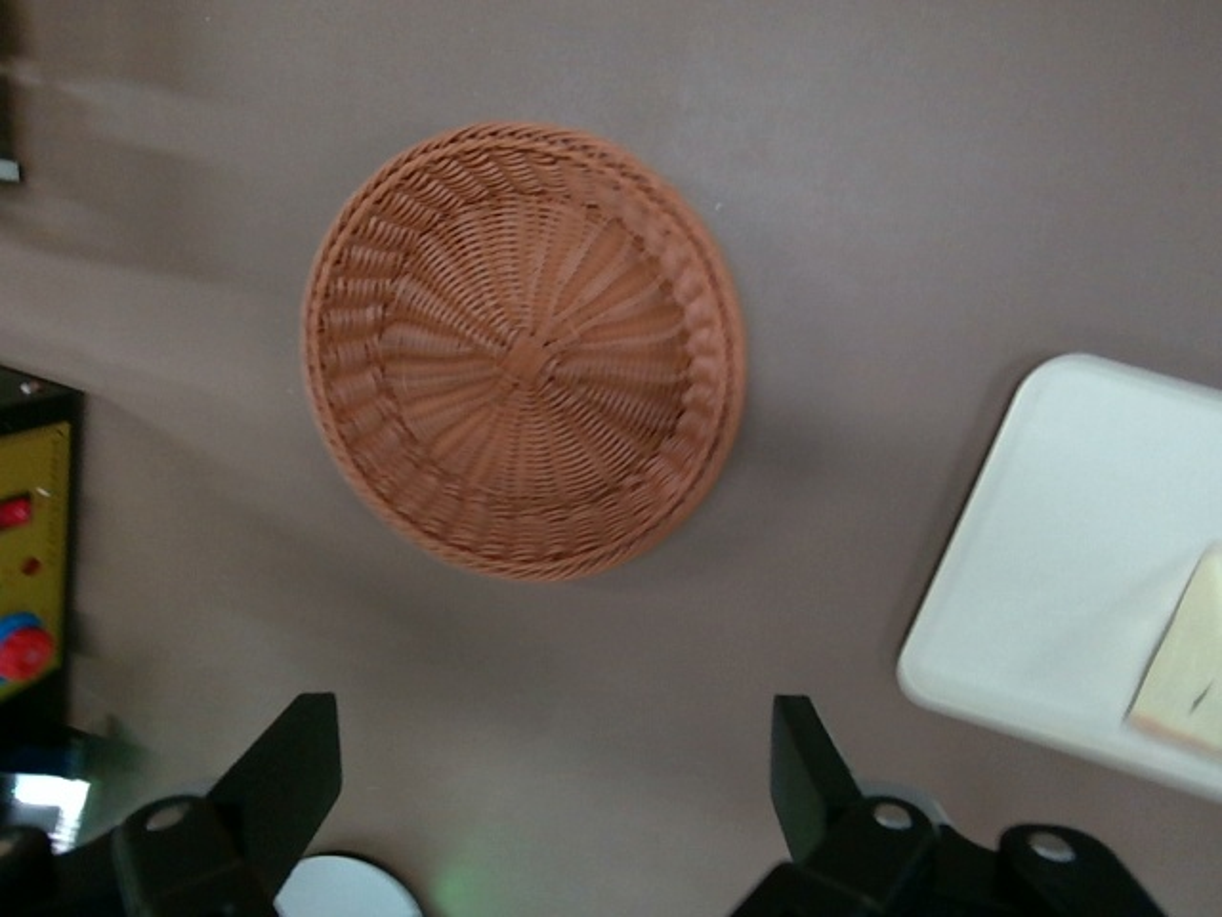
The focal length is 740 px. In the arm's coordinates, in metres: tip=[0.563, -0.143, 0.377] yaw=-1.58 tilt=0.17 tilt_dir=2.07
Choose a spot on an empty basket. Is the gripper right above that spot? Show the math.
Empty basket: at (526, 352)
Where the gripper would land: (674, 416)
Offset right in the picture ≈ -0.103 m
Offset up in the picture ≈ 0.042 m
Picture right, in the arm's axes = (cos(yaw), sin(yaw)) = (cos(-1.58), sin(-1.58)) = (-0.009, -1.000)
Picture up, in the arm's axes = (-sin(yaw), cos(yaw)) = (1.000, -0.009)
Move = offset right · picture right + offset up · picture up = -0.103 · (-0.009, -1.000) + 0.042 · (1.000, -0.009) = (0.043, 0.103) m
Goal = tip + move = (0.563, -0.143) + (0.043, 0.103) = (0.606, -0.040) m
Distance to move = √(0.043² + 0.103²) = 0.112 m
Lined up (within 0.02 m)? 0.112 ≥ 0.02, so no
